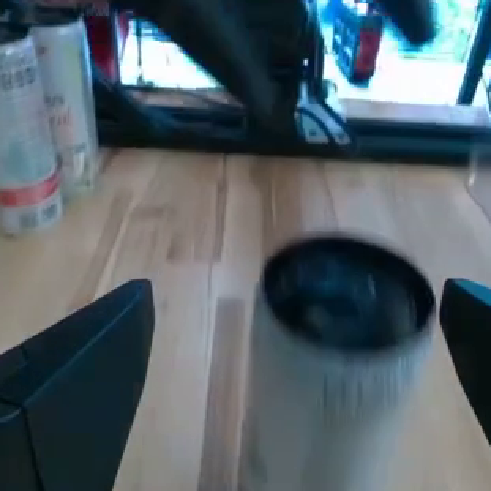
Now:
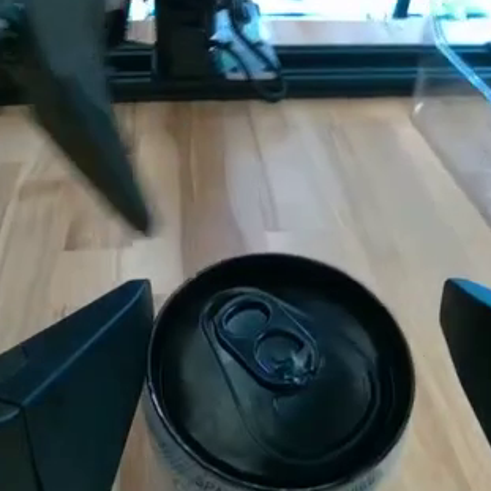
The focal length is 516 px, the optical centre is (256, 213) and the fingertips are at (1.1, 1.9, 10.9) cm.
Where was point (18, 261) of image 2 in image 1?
[128, 267]
